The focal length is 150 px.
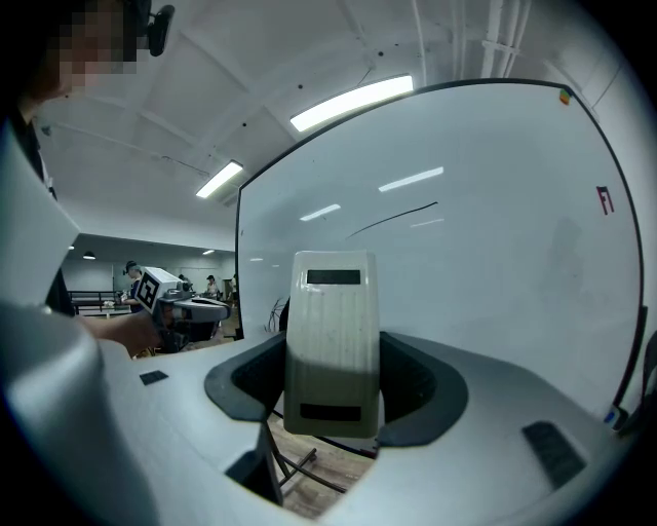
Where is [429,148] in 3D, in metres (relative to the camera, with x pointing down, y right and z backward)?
(-0.218, 0.196, -0.236)

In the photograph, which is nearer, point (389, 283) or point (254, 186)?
point (389, 283)

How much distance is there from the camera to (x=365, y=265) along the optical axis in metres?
0.091

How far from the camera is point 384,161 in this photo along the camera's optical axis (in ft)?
0.930

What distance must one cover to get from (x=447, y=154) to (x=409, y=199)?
12.3 cm

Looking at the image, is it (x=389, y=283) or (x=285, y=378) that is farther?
(x=389, y=283)

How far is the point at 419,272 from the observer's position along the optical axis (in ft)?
0.794

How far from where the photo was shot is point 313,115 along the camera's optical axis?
1305 mm

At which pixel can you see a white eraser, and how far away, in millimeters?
[332,345], 76 millimeters

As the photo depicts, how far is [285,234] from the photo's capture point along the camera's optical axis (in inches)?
16.18

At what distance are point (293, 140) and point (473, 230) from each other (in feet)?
10.364

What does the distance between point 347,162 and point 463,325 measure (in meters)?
0.399

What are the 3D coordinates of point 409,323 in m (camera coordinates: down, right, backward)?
(0.111, 0.138, -0.243)

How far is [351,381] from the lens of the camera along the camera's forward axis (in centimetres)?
6.7

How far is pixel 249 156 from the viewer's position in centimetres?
249.5

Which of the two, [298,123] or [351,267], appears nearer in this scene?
[351,267]

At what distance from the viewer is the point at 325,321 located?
81 millimetres

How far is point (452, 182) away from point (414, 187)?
0.070 m
